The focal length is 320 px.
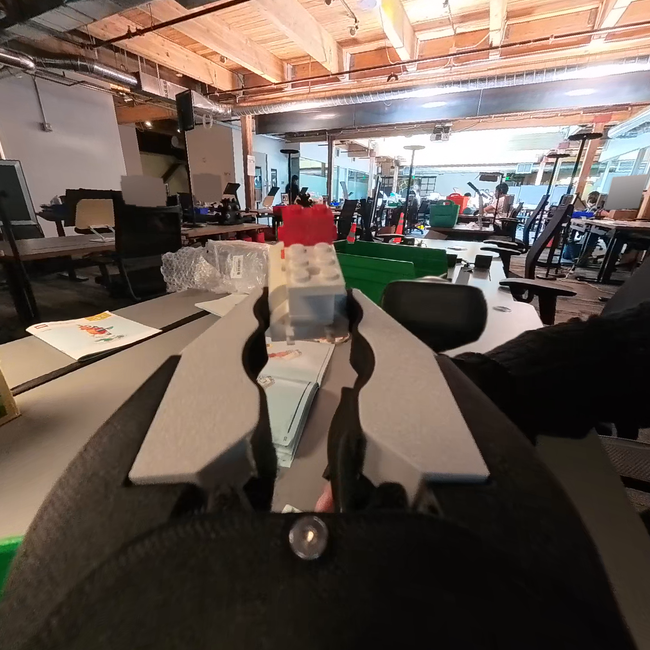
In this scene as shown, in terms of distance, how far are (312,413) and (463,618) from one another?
30.0 cm

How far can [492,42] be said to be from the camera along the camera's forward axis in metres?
4.430

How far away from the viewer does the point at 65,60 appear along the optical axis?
13.877 feet

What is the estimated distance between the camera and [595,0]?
413.5 cm

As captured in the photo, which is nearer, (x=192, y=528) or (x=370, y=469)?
(x=192, y=528)

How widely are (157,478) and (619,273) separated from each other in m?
5.784

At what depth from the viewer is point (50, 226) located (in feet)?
15.313

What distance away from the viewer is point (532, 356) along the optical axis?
314 mm

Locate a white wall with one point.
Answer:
(67, 138)

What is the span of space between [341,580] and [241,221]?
4.047m

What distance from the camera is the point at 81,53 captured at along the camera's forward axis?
14.877ft

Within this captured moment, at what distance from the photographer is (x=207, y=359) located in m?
0.091

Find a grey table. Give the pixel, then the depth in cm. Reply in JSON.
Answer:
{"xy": [59, 426], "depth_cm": 29.9}

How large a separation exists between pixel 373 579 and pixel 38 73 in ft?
24.311

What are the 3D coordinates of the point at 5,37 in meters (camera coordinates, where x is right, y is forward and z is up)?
(-3.578, 3.337, 3.203)

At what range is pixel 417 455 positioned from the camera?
0.068m

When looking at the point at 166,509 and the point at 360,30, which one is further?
the point at 360,30

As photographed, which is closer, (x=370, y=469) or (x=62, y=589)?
(x=62, y=589)

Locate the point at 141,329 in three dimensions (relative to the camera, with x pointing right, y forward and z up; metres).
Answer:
(-0.315, 0.523, -0.007)
